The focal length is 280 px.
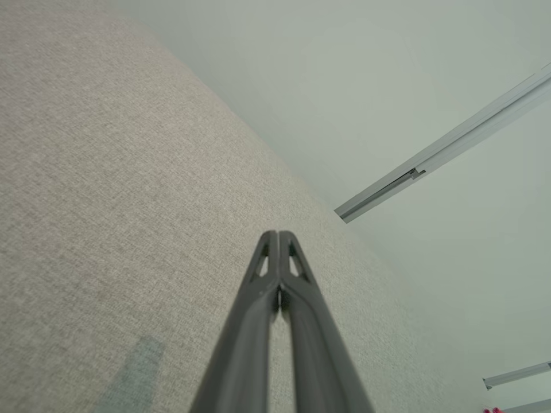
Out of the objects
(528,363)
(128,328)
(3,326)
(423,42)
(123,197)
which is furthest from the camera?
(528,363)

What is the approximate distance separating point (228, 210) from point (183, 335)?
0.379 feet

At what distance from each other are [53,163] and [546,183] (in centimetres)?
94.8

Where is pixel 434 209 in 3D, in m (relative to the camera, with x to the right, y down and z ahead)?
(0.433, 0.007, 0.755)

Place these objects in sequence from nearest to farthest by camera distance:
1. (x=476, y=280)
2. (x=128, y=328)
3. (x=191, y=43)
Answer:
(x=128, y=328) → (x=191, y=43) → (x=476, y=280)

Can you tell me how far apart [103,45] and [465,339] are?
128.0 cm

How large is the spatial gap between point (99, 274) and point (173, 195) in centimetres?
8.2

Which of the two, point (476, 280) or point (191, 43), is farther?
point (476, 280)

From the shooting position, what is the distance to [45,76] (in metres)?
0.20

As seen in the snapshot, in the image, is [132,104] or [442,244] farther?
[442,244]

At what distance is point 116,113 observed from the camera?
228 millimetres

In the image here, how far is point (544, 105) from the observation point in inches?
23.05

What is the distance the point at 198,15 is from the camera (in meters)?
0.60

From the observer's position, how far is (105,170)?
0.616 feet

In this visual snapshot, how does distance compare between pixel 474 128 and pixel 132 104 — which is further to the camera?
pixel 474 128

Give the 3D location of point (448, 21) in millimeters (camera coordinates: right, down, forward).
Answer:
(337, -362, 539)

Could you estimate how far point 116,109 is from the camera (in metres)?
0.23

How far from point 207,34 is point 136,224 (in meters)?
0.58

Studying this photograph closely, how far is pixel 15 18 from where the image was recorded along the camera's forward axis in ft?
0.71

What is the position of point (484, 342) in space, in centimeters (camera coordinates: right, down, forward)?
(76.0, 49.3, 95.8)

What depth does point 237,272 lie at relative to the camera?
0.22m

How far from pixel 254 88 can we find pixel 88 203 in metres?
0.56

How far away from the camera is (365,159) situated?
0.71m
